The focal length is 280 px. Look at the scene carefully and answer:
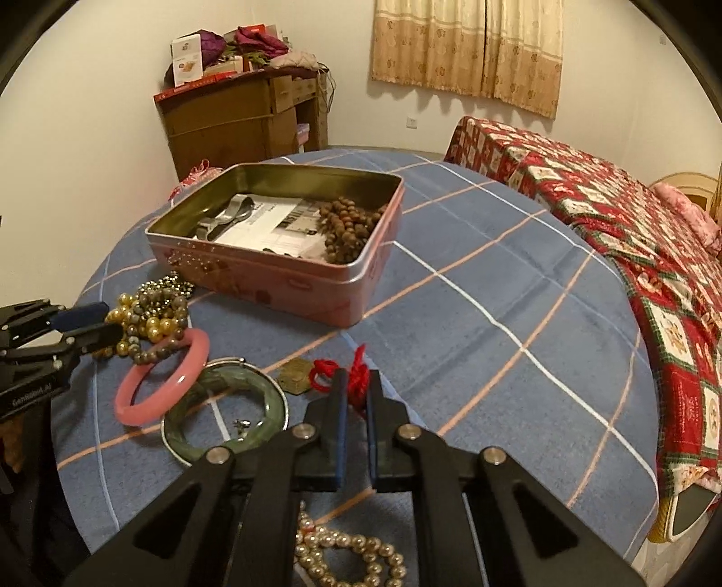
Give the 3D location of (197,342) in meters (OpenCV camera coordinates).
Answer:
(-0.087, 0.019, 0.137)

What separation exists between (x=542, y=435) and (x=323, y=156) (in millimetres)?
436

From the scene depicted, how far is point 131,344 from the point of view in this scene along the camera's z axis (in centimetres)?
14.5

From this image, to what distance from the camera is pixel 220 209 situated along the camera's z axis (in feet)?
0.912

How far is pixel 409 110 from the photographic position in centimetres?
174.3

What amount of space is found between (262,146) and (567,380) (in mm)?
1276

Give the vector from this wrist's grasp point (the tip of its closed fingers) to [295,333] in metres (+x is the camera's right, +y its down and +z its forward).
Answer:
(-0.038, -0.020, 0.047)

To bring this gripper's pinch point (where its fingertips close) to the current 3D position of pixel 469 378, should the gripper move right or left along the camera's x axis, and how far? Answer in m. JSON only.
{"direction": "right", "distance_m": 0.069}

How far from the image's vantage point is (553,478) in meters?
0.101

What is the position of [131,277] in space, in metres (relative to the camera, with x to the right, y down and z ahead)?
(-0.219, -0.031, 0.208)

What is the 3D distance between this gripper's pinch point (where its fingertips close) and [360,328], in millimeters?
55

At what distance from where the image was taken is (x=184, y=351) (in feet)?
0.533

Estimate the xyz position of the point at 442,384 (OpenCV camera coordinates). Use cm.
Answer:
(5.2, 4.4, 15.0)

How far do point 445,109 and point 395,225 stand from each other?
7.193 ft

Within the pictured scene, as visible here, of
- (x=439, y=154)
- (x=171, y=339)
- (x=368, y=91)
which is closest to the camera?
(x=171, y=339)

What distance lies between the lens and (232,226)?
26.5cm

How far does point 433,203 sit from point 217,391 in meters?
0.284

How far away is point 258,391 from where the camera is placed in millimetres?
139

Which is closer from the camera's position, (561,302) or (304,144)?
(561,302)

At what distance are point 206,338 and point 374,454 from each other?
121 millimetres

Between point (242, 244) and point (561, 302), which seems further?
point (242, 244)

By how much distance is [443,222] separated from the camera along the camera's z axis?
267mm

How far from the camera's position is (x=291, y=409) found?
0.141m

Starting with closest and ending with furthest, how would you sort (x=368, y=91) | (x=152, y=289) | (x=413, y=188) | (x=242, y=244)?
(x=152, y=289), (x=242, y=244), (x=413, y=188), (x=368, y=91)

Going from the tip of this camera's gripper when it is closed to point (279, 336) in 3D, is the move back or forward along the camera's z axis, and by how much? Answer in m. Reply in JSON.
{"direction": "forward", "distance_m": 0.045}

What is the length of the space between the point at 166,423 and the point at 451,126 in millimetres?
2435

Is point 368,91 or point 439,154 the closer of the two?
point 368,91
